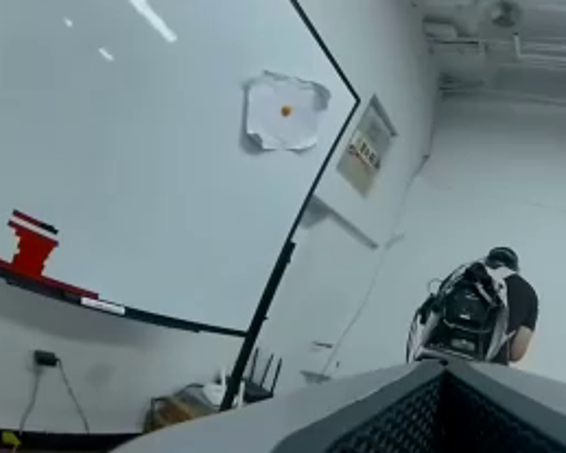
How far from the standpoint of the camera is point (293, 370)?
2.138 m

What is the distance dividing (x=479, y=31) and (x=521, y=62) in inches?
16.91

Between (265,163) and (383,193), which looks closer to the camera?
(265,163)

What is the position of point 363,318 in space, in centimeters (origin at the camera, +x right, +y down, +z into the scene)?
(54.4, 67.1, 234.0)

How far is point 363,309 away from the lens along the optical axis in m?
2.362

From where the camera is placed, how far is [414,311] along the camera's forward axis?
7.011 ft

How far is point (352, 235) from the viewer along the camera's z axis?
7.423ft

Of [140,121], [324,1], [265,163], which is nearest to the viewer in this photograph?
[140,121]

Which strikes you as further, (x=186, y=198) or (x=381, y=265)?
(x=381, y=265)

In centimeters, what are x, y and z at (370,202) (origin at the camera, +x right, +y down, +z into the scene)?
(58.4, -16.3, 223.9)

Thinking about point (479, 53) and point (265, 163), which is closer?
point (265, 163)

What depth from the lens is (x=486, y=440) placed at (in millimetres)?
73

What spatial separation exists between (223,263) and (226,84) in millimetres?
469

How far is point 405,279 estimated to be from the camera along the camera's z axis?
226.6 cm

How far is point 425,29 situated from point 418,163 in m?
1.103

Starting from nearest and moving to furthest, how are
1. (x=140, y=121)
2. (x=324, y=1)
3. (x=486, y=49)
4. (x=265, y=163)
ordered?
(x=140, y=121), (x=265, y=163), (x=324, y=1), (x=486, y=49)

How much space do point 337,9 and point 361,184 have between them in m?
1.091

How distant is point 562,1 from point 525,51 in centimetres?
51.4

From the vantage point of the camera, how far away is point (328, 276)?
218.6 centimetres

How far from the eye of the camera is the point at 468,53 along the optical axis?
6.801 feet

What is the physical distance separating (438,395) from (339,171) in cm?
194.6

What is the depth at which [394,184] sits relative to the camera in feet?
7.900

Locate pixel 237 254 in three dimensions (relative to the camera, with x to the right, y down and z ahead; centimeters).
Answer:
(-13.0, 8.0, 100.4)
